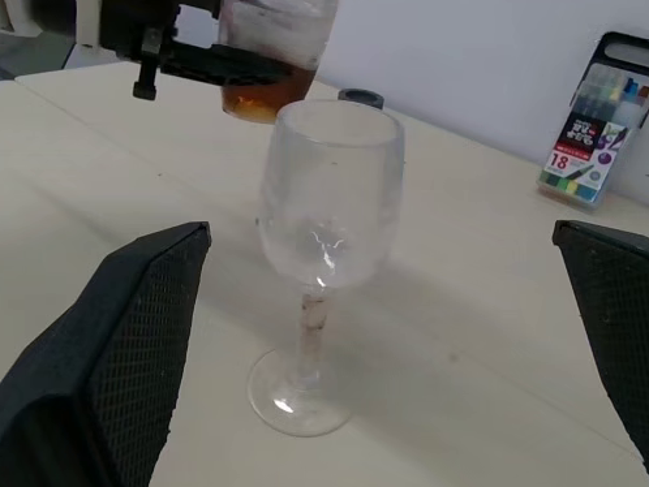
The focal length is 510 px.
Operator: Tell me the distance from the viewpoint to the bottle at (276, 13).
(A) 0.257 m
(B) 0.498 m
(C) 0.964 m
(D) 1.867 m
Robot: A
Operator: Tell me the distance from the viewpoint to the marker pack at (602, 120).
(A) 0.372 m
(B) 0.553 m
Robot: B
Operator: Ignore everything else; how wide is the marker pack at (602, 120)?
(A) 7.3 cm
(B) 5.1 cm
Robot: A
